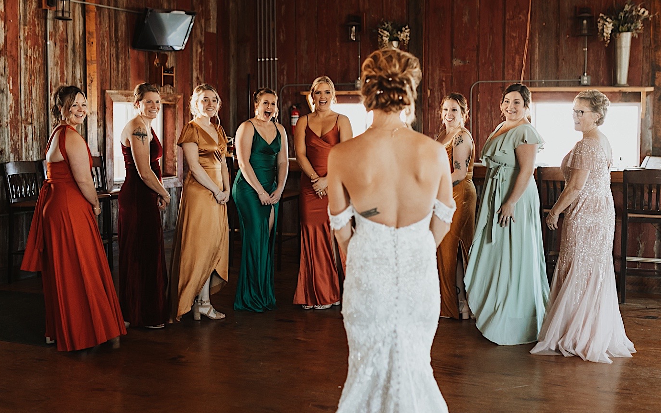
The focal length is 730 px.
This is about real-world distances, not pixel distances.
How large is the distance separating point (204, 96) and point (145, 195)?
77 centimetres

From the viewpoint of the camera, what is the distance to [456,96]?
5.17 metres

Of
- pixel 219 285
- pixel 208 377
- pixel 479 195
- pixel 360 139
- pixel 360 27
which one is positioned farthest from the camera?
pixel 360 27

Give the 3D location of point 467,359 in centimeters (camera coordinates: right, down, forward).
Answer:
(81, 90, 433)

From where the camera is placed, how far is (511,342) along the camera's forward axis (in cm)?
461

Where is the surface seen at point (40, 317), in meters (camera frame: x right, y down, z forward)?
(-2.10, 0.80, 5.30)

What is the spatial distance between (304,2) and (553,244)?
4941mm

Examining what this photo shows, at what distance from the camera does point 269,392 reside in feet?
12.4

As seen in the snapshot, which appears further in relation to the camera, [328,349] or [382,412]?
[328,349]

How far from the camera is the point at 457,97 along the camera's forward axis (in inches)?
203

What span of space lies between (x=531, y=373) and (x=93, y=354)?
2.57m

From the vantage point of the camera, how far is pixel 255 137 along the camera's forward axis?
541cm

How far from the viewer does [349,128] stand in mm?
5444

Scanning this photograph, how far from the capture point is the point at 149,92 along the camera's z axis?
4.85 m

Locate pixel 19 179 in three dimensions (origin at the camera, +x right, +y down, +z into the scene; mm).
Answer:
(-2755, -237, 6504)

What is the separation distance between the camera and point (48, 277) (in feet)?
14.6

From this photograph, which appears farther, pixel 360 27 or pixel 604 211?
pixel 360 27

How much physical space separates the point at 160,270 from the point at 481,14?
18.2 ft

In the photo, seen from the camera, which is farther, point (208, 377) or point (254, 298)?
point (254, 298)

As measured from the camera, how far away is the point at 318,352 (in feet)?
14.6

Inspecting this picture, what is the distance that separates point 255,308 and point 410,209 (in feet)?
9.83

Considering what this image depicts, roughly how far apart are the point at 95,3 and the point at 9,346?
4.03 m

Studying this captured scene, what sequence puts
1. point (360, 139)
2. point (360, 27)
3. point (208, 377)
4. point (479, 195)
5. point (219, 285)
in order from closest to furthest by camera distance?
point (360, 139), point (208, 377), point (219, 285), point (479, 195), point (360, 27)
